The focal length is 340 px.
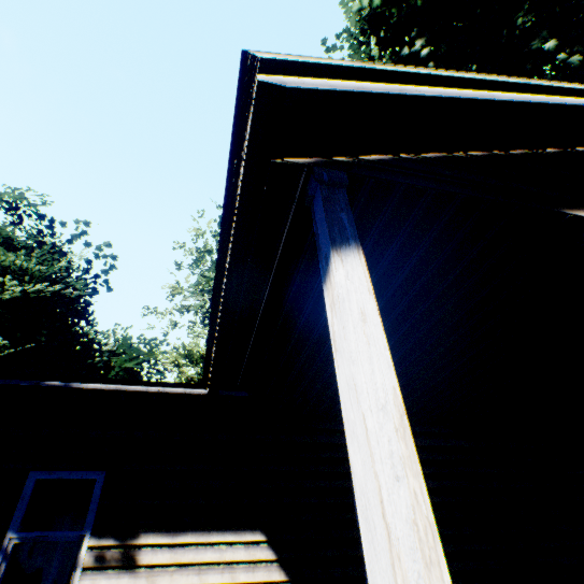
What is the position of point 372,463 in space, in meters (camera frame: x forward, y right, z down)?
(1.25, 0.29, 0.62)

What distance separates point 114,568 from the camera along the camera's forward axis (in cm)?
452

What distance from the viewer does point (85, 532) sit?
4.65m

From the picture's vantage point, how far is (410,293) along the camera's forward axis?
3624 millimetres

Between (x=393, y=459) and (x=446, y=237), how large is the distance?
2272 millimetres

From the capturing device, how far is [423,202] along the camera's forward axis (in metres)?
2.72

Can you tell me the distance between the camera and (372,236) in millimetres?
2959

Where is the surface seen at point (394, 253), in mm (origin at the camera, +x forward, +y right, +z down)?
(3143, 919, -350)

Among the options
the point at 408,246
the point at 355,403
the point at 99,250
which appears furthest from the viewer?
the point at 99,250

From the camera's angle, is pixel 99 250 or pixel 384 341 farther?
pixel 99 250

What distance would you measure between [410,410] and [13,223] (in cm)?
3963

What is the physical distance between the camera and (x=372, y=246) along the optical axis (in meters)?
3.06

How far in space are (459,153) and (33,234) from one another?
1546 inches

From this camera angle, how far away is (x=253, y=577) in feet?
15.9

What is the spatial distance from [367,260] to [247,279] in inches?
44.5

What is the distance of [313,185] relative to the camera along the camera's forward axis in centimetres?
237

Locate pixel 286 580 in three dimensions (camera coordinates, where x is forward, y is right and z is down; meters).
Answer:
(4.93, -0.08, 4.12)

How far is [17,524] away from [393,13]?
13.1 meters

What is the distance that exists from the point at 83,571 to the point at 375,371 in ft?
17.7

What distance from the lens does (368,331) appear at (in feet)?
5.35

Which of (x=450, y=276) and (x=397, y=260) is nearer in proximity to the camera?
(x=397, y=260)

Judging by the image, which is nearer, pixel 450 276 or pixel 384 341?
pixel 384 341

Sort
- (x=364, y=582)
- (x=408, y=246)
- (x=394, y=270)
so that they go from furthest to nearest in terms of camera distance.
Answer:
(x=364, y=582) → (x=394, y=270) → (x=408, y=246)
